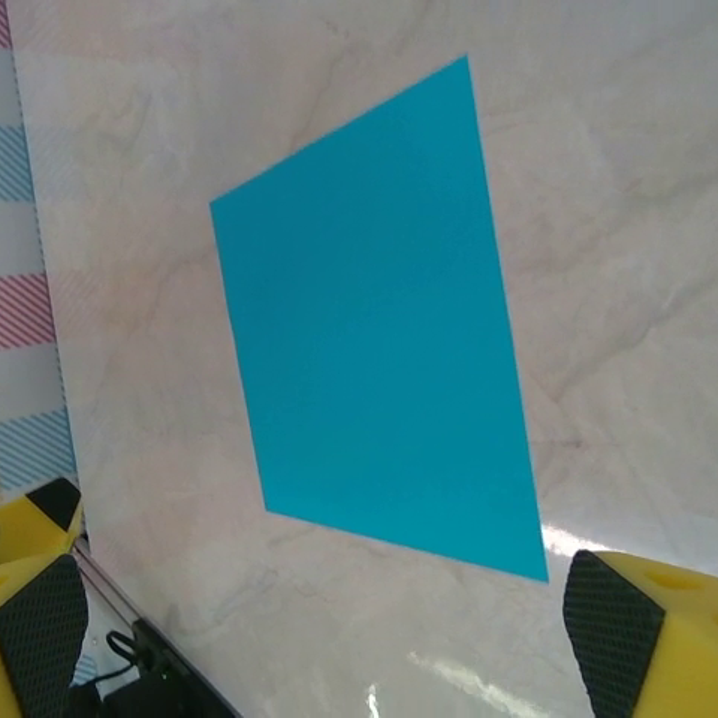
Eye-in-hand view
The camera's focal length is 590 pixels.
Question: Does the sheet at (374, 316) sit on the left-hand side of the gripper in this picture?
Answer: no

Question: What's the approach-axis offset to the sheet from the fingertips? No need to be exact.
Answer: 180mm

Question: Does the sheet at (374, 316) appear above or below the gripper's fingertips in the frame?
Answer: above

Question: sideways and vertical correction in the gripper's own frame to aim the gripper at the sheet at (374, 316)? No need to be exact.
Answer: right by 25mm, then down by 27mm

